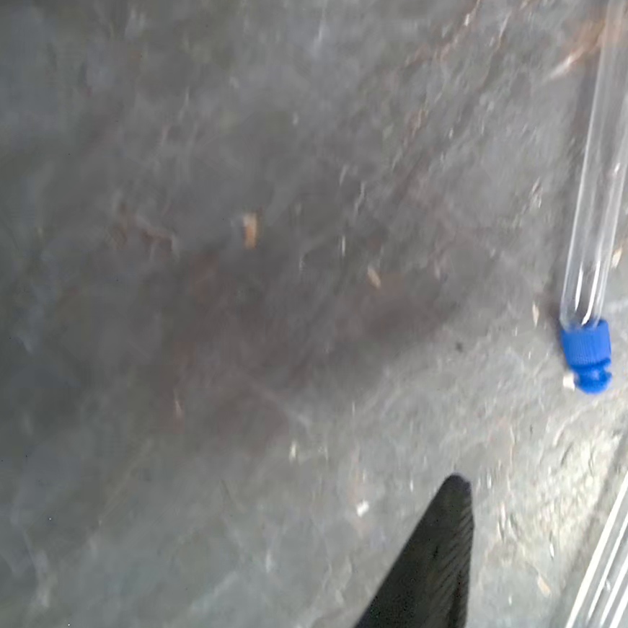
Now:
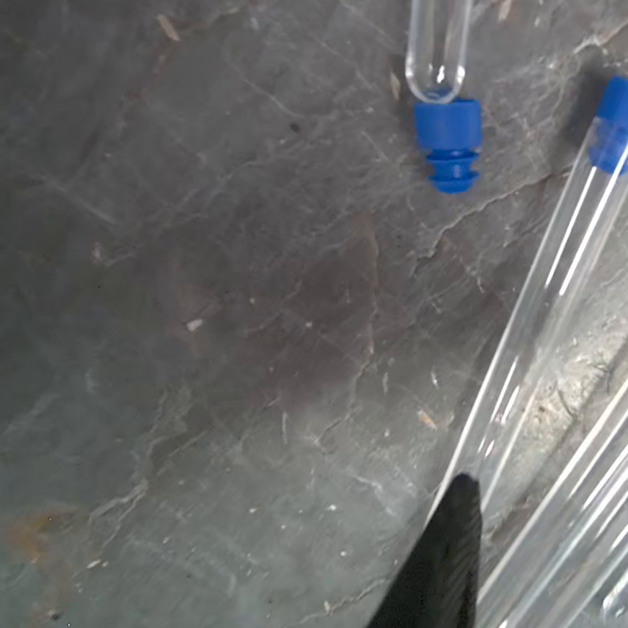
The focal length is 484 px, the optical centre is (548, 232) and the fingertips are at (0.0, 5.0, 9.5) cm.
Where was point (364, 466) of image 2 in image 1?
out of view
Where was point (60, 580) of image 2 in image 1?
out of view
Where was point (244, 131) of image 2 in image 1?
[421, 351]
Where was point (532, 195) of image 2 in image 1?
out of view
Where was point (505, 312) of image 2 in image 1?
[612, 491]
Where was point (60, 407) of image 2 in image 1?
[240, 587]
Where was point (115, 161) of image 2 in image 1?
[319, 376]
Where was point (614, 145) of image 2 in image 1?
out of view
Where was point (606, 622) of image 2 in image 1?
out of view
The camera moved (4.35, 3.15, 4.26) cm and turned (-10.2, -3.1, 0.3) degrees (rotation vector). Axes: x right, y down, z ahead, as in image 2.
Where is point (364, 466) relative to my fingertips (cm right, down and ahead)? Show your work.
In image 1: out of view, so can't triangulate
Depth ~ 14.0 cm
Right of the camera ~ -5.3 cm
Down from the camera ~ 6.4 cm
Offset = (right, down, depth) - fingertips = (-5.3, 6.4, 14.0) - (0.0, 5.0, 9.5) = (-5.3, 1.4, 4.5) cm
Would closing now pinch that exact spot? no
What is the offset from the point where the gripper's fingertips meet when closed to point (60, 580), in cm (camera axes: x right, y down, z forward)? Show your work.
In image 1: out of view, so can't triangulate
Depth ~ 13.8 cm
Right of the camera ~ -13.9 cm
Down from the camera ~ 9.3 cm
Offset = (right, down, depth) - fingertips = (-13.9, 9.3, 13.8) - (0.0, 5.0, 9.5) = (-13.9, 4.3, 4.3) cm
Would closing now pinch that exact spot? no
